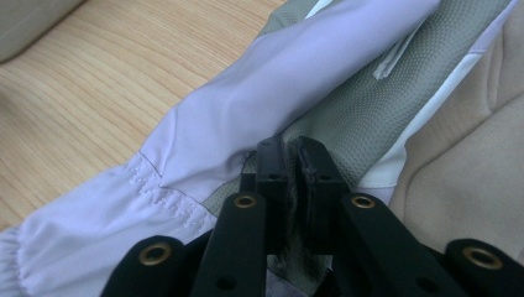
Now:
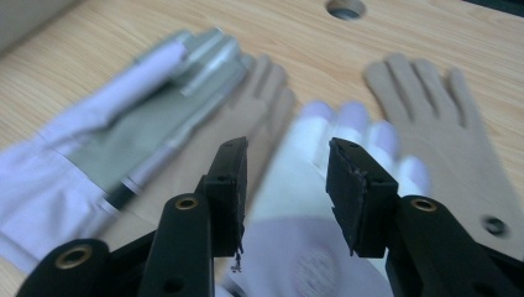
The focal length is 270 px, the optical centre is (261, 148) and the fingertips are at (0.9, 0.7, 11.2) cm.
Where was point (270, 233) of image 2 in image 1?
out of view
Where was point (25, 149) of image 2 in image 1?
[116, 180]
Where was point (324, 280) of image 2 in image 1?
out of view
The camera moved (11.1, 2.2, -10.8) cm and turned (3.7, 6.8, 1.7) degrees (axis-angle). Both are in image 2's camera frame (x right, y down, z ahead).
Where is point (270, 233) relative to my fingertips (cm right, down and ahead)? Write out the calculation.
Same point in image 1: out of view, so can't triangulate
Estimated depth ≈ 16.5 cm
Right of the camera = (x - centre x) · depth / focal length = (270 - 261) · 16.5 / 270 = 0.6 cm
Down from the camera = (y - centre y) · depth / focal length = (233 - 148) · 16.5 / 270 = 5.2 cm
From the fingertips = (right, down, depth) - fingertips = (0.6, 5.2, 16.5) - (0.9, 0.7, 11.2) = (-0.3, 4.5, 5.3) cm
If I closed now, would that point be between the fingertips? no
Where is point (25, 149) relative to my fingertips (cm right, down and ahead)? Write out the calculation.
Same point in image 1: (116, 180)
Lens distortion: small
Without the rotation = (116, 180) rotated by (-3.7, -6.8, -1.7) degrees = (71, 206)
Disparity in y = 206 - 149 = 57 px
Pixels from centre = 206 - 148 = 58 px
Depth = (focal length · move down - pixels from centre · move ahead) / disparity = (270 · 2.2 - 58 · (-10.8)) / 57 = (594 - (-626.4)) / 57 = 1220.4 / 57 = 21.4 cm
Right of the camera ≈ -19.0 cm
Down from the camera ≈ 0.1 cm
From the fingertips = (right, down, depth) - fingertips = (-19.0, 0.1, 21.4) - (0.9, 0.7, 11.2) = (-19.9, -0.6, 10.2) cm
If I closed now, would that point be between the fingertips? no
